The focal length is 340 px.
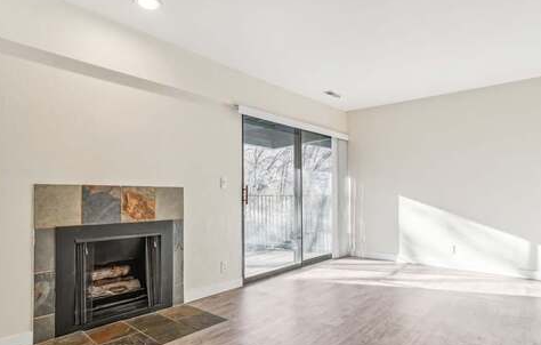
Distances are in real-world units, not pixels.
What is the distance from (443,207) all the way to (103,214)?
4554mm

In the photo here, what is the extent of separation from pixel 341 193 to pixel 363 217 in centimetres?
56

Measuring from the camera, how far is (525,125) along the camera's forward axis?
4.44 meters

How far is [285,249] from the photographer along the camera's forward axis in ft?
16.2

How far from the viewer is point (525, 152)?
4420 mm

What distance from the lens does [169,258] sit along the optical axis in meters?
3.30

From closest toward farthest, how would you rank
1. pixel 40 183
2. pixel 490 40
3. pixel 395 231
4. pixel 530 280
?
pixel 40 183 → pixel 490 40 → pixel 530 280 → pixel 395 231

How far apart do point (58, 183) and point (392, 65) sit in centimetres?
357

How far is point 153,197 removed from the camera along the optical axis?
3.20 m

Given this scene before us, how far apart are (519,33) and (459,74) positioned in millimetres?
1073

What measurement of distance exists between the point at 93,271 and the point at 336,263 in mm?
3632

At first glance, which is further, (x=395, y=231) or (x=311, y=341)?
(x=395, y=231)

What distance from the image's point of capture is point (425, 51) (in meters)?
3.57

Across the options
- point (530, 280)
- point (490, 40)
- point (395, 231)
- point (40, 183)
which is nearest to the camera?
point (40, 183)

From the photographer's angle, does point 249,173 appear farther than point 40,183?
Yes

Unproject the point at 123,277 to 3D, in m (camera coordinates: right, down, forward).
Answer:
(-1.38, 0.99, 3.16)

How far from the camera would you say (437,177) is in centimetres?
511

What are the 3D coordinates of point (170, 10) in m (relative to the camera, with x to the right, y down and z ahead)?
(-0.81, -1.31, 2.83)

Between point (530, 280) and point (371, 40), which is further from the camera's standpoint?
point (530, 280)

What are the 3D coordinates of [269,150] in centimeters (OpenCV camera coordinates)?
(-1, -30, 474)

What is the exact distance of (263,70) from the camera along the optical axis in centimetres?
411

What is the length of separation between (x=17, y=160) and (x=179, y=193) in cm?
137

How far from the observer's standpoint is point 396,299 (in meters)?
3.52
